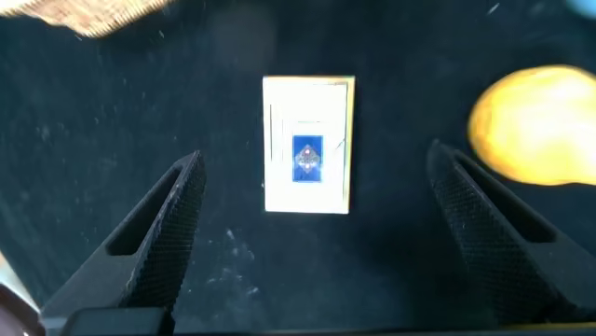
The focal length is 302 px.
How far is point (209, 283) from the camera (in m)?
0.264
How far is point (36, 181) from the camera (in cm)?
25.6
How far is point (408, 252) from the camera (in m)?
0.241
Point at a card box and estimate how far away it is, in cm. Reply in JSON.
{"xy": [307, 144], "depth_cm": 21.0}
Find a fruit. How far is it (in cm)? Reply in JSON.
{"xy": [535, 126], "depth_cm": 16.2}
